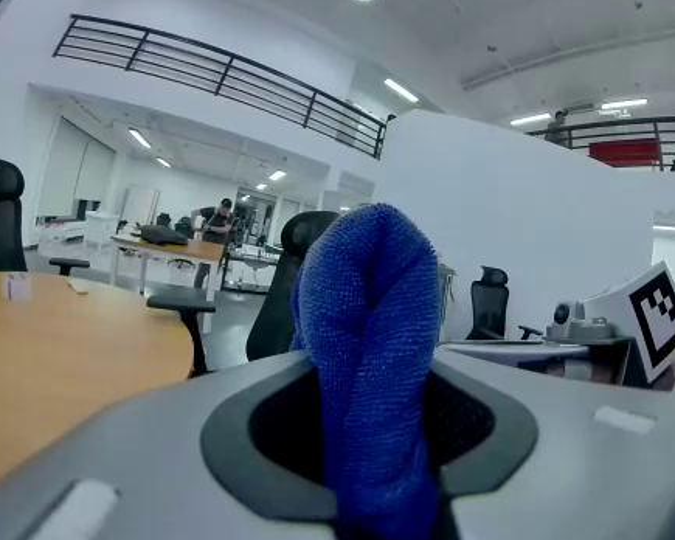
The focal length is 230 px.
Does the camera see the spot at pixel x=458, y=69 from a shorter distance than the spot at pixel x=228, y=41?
No
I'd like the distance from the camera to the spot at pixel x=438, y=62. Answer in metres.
3.84
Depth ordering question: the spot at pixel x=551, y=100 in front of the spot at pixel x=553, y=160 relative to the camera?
No
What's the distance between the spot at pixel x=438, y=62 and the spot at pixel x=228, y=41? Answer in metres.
4.53
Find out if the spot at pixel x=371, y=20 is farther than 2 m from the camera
Yes
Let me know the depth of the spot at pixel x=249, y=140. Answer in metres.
3.29
